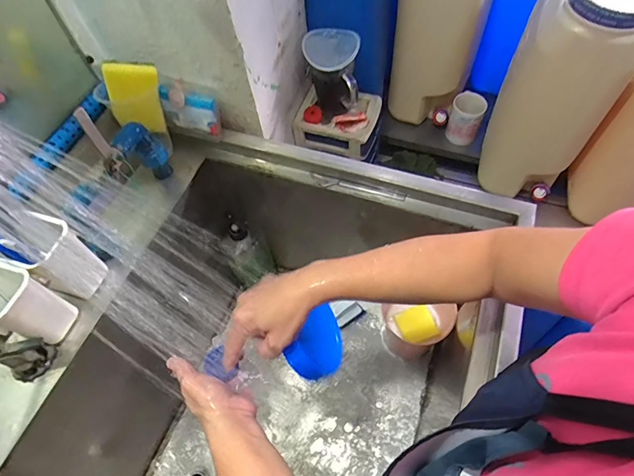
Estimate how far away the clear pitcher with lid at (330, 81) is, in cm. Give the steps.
Endpoints: (328, 27), (328, 123)
Real size ≈ 19.0 cm
Size in pixels = 123 - 27 = 96 px
Focal length ≈ 390 px
Depth = focal length · real size / size in pixels = 390 · 19.0 / 96 = 77.2 cm
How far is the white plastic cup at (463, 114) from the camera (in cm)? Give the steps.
Endpoints: (475, 92), (454, 144)
Real size ≈ 14.1 cm
Size in pixels = √((475 - 454)² + (144 - 92)²) = 56 px
Depth = focal length · real size / size in pixels = 390 · 14.1 / 56 = 98.2 cm
